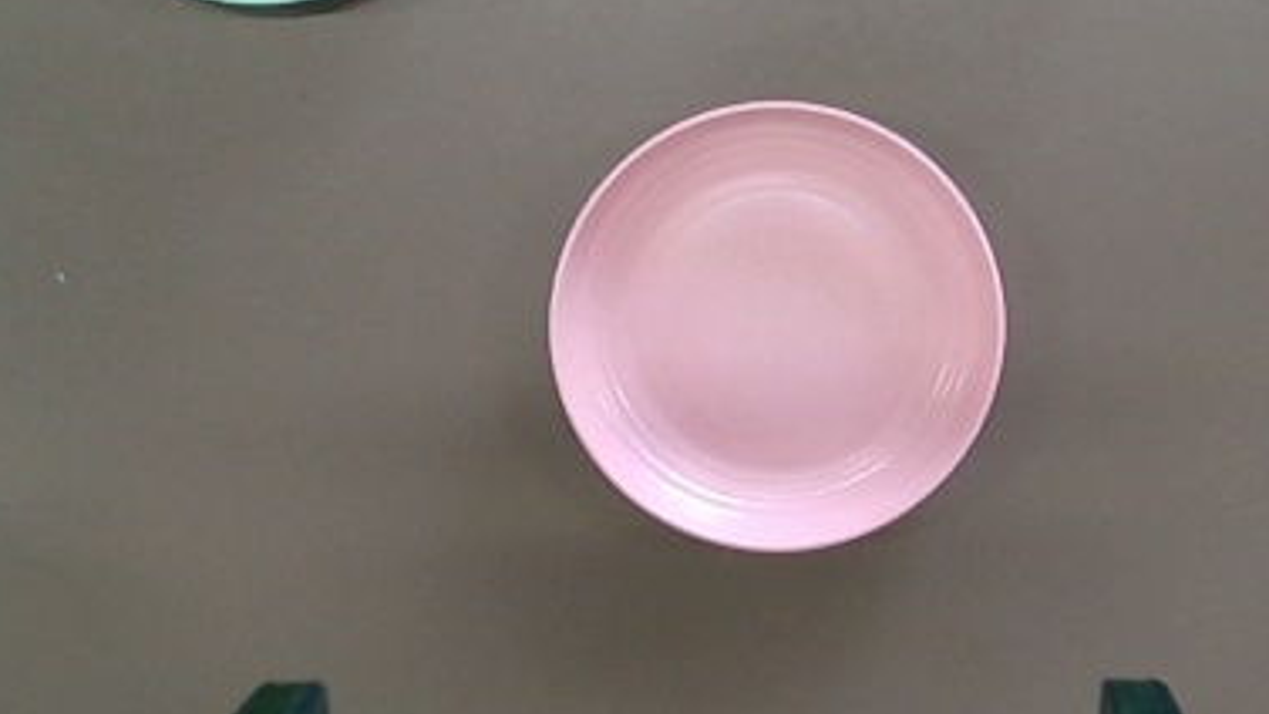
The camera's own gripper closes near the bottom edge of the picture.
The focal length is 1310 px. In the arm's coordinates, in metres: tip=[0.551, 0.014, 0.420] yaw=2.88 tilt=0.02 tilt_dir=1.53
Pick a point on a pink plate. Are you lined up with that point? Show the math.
Pink plate: at (775, 328)
Spot straight below the gripper: (774, 249)
Offset right in the image ≈ -0.001 m
Offset up in the image ≈ -0.036 m
Image right, in the arm's axes = (cos(yaw), sin(yaw)) = (cos(2.88), sin(2.88)) = (-0.966, 0.259)
Image up, in the arm's axes = (-sin(yaw), cos(yaw)) = (-0.259, -0.966)
Move = offset right × image right + offset up × image up = -0.001 × (-0.966, 0.259) + (-0.036) × (-0.259, -0.966) = (0.010, 0.035) m
New position = tip + move = (0.551, 0.014) + (0.010, 0.035) = (0.561, 0.049) m
Length of the move = √(0.010² + 0.035²) = 0.036 m
Lined up (within 0.02 m)? 0.036 ≥ 0.02, so no
